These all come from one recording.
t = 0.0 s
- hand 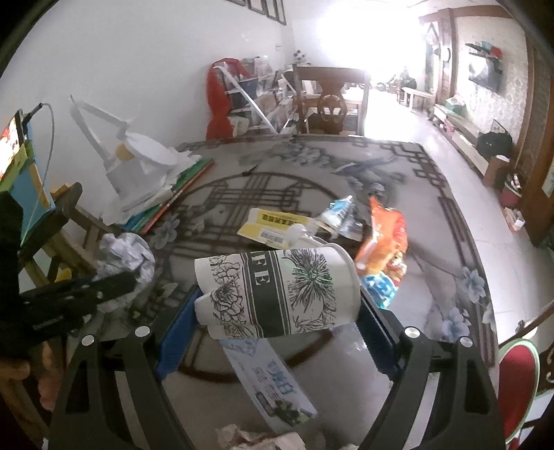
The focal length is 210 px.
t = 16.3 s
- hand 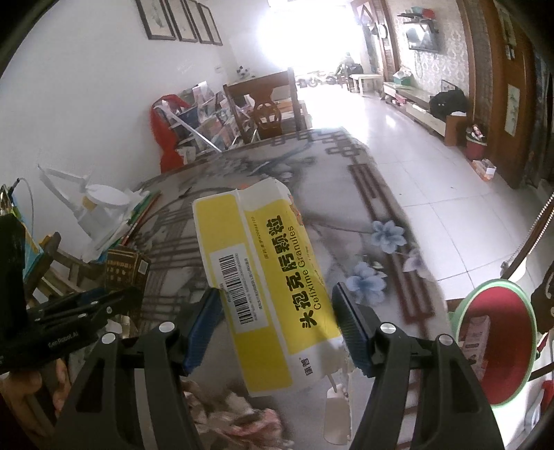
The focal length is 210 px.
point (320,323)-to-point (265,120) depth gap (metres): 1.01
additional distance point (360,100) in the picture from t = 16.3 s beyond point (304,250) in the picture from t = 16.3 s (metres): 3.14
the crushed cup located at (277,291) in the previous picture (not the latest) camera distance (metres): 0.10
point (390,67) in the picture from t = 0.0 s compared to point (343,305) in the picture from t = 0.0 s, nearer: point (343,305) in the picture from t = 0.0 s
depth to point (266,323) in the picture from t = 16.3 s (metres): 0.10
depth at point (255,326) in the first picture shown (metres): 0.10
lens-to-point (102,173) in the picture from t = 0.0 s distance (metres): 0.46
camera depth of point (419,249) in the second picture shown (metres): 0.26
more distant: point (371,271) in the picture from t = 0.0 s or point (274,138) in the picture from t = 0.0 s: point (274,138) in the picture from t = 0.0 s
